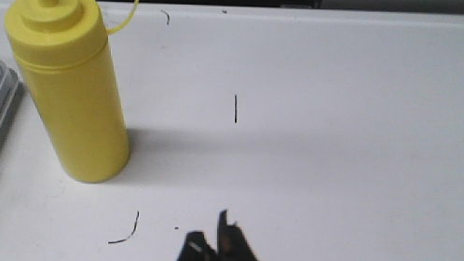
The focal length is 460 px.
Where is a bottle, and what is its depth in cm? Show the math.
Position in the image: (57, 35)
Opposite edges: (26, 82), (110, 56)
Span in the image = sqrt((110 - 26)^2 + (82 - 56)^2) = 88 px
Real span ≈ 5.8 cm
Distance from the camera = focal length * real span / span in the image = 460 * 5.8 / 88 = 30.3 cm
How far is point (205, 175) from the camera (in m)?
0.416
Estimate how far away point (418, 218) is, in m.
0.394
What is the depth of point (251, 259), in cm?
9.5
